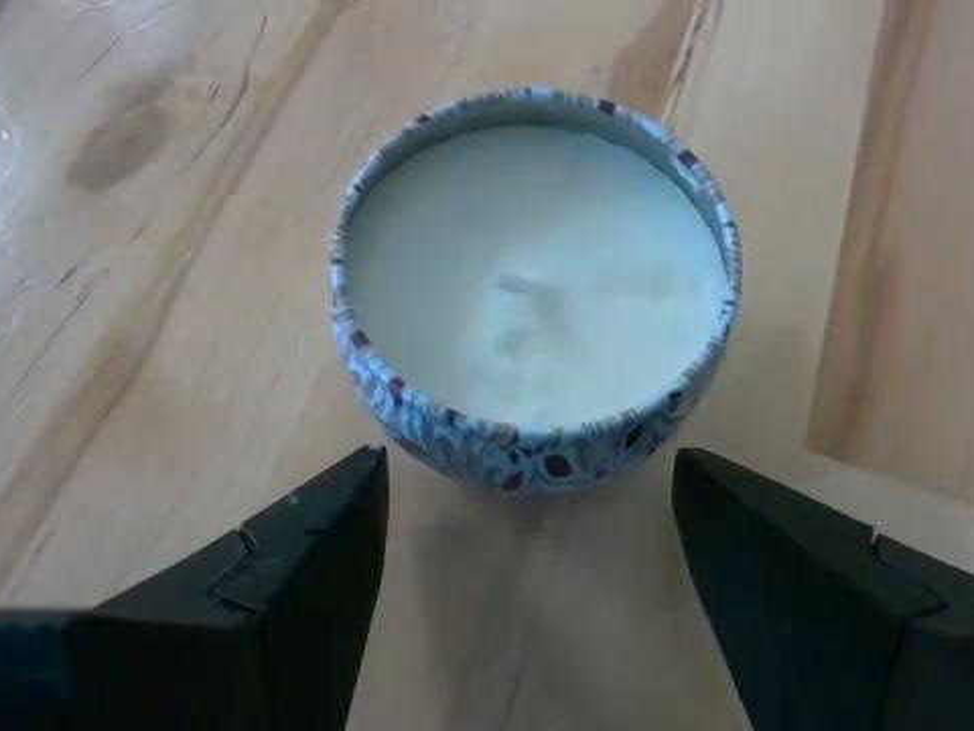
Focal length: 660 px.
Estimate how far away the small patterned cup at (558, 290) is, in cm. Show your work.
Real size ~ 5.3 cm
Endpoints: (331, 290), (739, 290)
Size in the image = 739 - 331 = 408 px
Depth = focal length * real size / size in the image = 660 * 5.3 / 408 = 8.6 cm
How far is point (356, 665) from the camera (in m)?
0.089
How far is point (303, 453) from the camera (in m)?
0.122
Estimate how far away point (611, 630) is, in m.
0.110
